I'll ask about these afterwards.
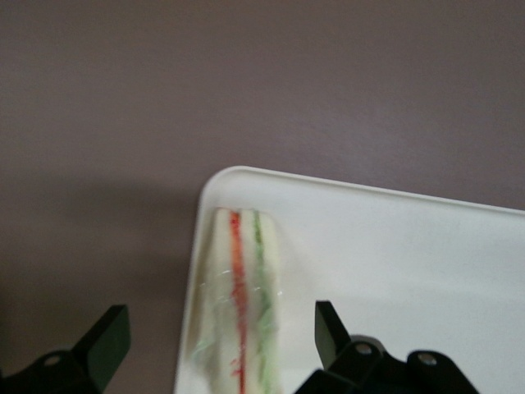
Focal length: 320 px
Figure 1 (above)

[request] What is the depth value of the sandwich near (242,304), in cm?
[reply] About 25.0 centimetres from the camera.
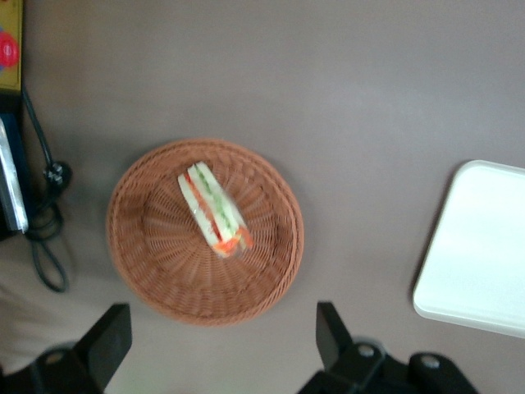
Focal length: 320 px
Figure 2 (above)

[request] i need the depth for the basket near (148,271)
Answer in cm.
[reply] Approximately 51.2 centimetres.
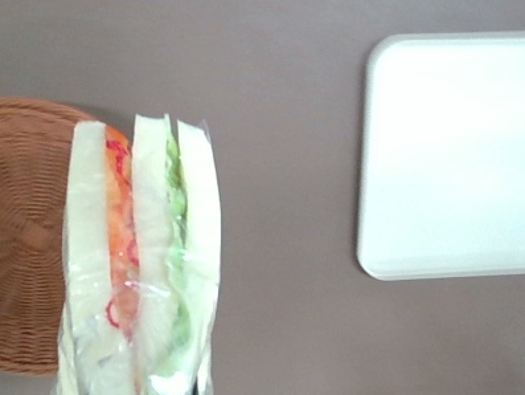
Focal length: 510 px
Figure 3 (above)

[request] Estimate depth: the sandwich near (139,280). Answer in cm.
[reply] The sandwich near (139,280) sits about 14.8 centimetres away.
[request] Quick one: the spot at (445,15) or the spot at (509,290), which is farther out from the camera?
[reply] Probably the spot at (509,290).
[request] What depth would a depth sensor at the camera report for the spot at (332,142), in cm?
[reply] 56.7 centimetres from the camera.
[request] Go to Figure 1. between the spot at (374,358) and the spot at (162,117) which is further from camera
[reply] The spot at (162,117) is deeper.
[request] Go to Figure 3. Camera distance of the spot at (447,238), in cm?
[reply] It's roughly 61.6 centimetres from the lens.
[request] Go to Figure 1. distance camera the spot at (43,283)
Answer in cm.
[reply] The camera is 28.6 centimetres from the spot at (43,283).
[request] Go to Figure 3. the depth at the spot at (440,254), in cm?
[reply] I'd estimate 62.0 centimetres.
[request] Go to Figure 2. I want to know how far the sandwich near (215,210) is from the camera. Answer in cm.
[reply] The sandwich near (215,210) sits about 41.2 centimetres away.
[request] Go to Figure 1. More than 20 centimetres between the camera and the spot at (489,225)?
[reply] Yes.
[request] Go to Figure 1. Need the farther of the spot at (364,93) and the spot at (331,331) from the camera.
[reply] The spot at (364,93) is further.
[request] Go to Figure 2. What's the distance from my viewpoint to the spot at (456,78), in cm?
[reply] The depth is 45.5 centimetres.
